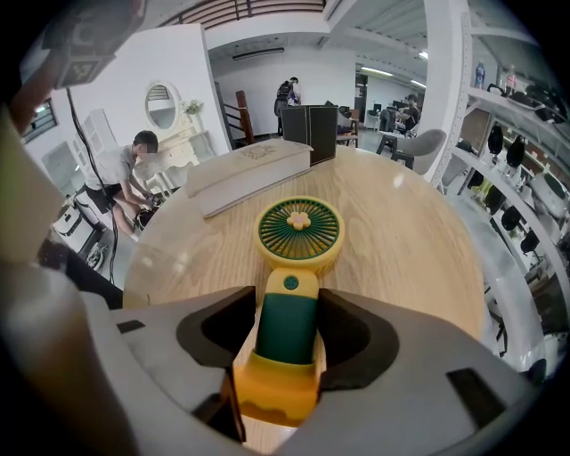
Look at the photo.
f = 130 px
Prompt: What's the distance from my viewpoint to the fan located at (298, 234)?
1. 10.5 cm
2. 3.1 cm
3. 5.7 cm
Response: 1. 10.5 cm

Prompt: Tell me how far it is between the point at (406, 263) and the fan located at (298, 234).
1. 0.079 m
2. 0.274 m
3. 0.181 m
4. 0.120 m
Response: 4. 0.120 m

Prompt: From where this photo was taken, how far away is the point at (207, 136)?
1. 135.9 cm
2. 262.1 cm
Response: 1. 135.9 cm

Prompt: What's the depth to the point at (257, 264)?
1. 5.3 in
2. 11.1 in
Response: 1. 5.3 in

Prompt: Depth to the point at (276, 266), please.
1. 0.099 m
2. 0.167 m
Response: 1. 0.099 m

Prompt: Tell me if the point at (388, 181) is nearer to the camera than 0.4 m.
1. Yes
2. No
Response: 1. Yes

